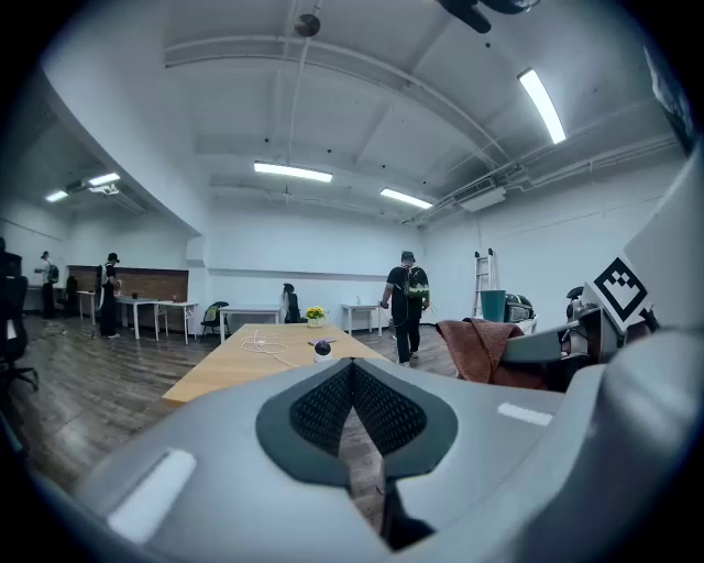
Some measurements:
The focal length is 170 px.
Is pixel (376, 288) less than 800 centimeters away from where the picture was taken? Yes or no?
Yes.
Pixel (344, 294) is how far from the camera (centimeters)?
397 centimeters.
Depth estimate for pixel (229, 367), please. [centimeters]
51 centimeters.
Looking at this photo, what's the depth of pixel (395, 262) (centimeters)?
451 centimeters.
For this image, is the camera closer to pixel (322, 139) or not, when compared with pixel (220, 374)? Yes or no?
No.
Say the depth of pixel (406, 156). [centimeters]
256 centimeters.
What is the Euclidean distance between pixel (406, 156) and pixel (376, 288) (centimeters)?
306 centimeters.
